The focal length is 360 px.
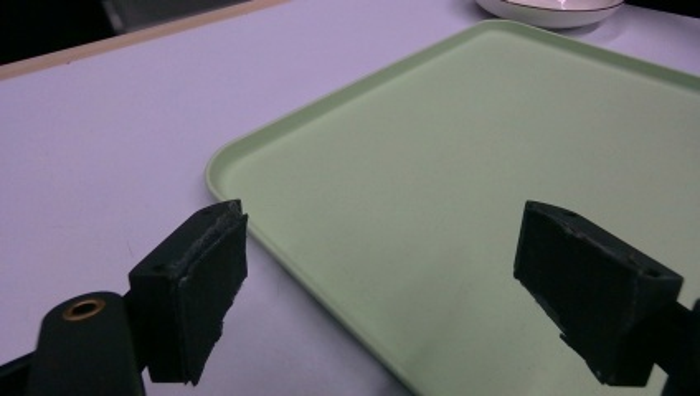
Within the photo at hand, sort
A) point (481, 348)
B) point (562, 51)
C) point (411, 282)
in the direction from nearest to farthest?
point (481, 348)
point (411, 282)
point (562, 51)

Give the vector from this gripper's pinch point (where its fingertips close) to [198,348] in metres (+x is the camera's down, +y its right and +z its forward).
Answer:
(0.022, -0.039, -0.043)

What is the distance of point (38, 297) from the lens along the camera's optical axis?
176mm

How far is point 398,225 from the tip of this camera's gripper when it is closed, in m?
0.101

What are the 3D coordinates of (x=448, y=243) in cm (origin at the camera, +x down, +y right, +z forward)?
(2.6, 5.6, 20.4)

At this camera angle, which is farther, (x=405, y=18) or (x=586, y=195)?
(x=405, y=18)

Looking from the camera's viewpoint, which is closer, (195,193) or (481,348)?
(481,348)

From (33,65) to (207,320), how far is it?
40.7 cm

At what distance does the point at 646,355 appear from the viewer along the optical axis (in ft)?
0.225

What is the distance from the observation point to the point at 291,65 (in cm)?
34.6

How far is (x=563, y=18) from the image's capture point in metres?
0.382

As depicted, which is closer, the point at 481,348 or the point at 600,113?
the point at 481,348

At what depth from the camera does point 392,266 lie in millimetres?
193

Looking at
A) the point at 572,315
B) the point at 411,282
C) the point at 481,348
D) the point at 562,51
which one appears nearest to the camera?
the point at 572,315

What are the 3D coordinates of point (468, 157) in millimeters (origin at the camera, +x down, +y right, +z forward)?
(-29, 84, 254)

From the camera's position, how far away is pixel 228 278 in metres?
0.083

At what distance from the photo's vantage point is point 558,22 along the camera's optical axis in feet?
1.262

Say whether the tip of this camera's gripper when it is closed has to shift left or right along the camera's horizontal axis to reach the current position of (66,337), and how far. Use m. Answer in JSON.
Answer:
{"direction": "left", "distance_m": 0.053}

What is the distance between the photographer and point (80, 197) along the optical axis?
0.223 m

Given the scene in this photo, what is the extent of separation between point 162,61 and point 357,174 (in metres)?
0.244

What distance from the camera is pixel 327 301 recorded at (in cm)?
17.1

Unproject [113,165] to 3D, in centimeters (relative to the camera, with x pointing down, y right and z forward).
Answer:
(-2.2, -16.3, 24.4)

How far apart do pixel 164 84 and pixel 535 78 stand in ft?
1.114

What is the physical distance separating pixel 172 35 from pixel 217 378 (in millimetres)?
372

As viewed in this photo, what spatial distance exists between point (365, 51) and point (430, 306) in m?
0.280

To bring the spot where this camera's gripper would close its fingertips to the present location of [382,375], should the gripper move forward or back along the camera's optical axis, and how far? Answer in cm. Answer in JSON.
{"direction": "forward", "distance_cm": 4.3}

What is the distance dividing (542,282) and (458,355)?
0.088 metres
